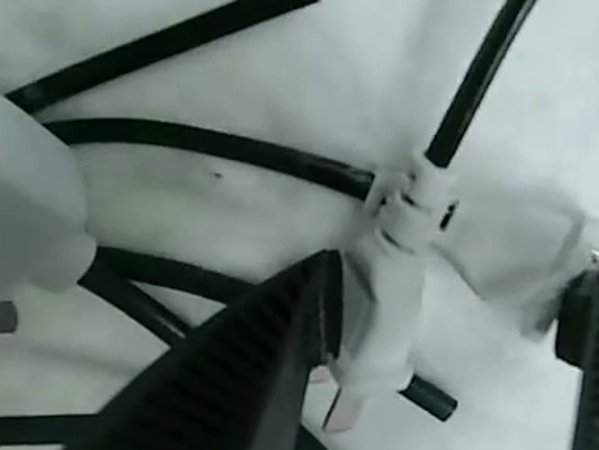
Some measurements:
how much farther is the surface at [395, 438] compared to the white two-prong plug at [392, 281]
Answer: 1 in
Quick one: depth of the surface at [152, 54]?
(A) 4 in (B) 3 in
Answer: A
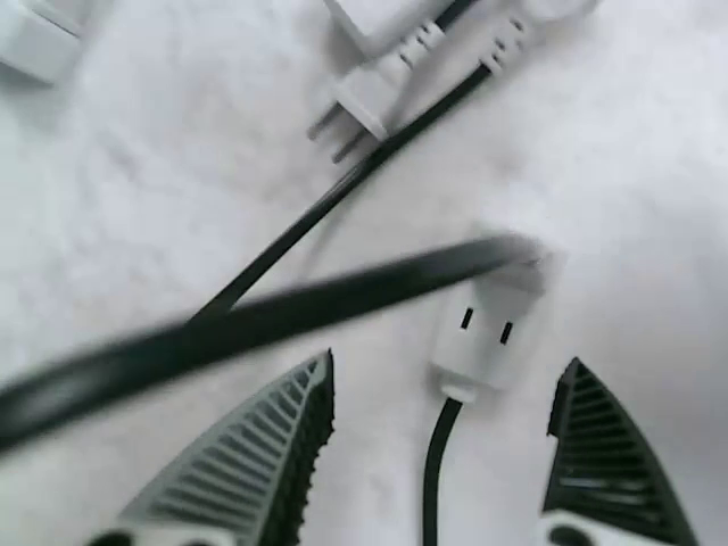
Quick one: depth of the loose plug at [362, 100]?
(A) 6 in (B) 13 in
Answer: A
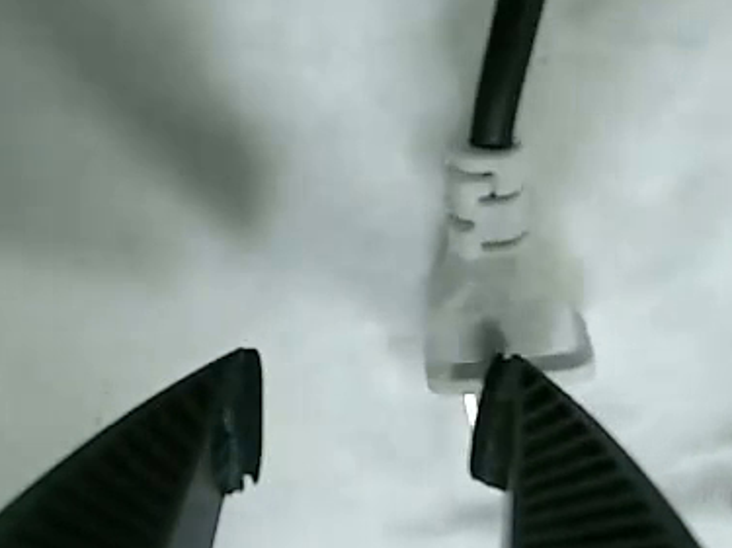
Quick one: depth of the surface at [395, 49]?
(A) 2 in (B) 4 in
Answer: B
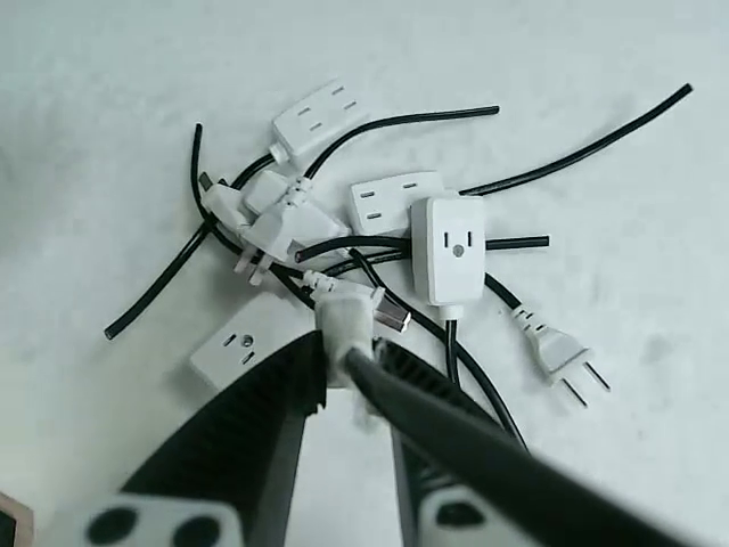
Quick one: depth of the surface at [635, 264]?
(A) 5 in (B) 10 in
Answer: B
